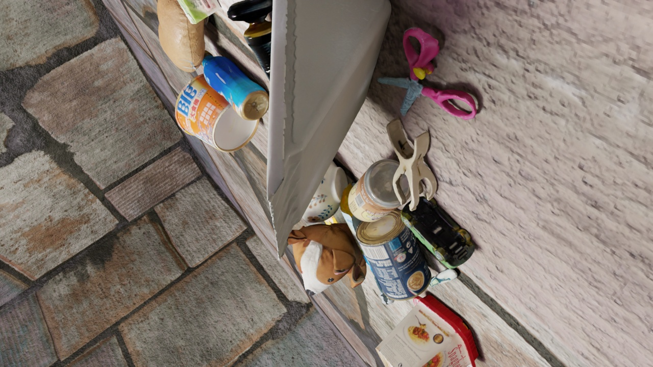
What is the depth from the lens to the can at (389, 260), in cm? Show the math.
Edges: (377, 220), (414, 297)
Physical size across the view ≈ 12.0 cm
Size in pixels = sqrt((414 - 377)^2 + (297 - 220)^2) = 85 px
Focal length ≈ 470 px
Depth = focal length * physical size / size in pixels = 470 * 12.0 / 85 = 66.4 cm
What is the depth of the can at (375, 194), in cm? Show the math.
Edges: (349, 208), (406, 177)
Physical size across the view ≈ 8.2 cm
Size in pixels = sqrt((406 - 349)^2 + (208 - 177)^2) = 65 px
Depth = focal length * physical size / size in pixels = 470 * 8.2 / 65 = 59.3 cm
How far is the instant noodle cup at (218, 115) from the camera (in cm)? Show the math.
Edges: (181, 91), (246, 144)
Physical size across the view ≈ 17.6 cm
Size in pixels = sqrt((246 - 181)^2 + (144 - 91)^2) = 84 px
Depth = focal length * physical size / size in pixels = 470 * 17.6 / 84 = 98.5 cm
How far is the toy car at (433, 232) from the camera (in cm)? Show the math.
Edges: (406, 204), (464, 262)
Physical size across the view ≈ 9.3 cm
Size in pixels = sqrt((464 - 406)^2 + (262 - 204)^2) = 82 px
Depth = focal length * physical size / size in pixels = 470 * 9.3 / 82 = 53.3 cm
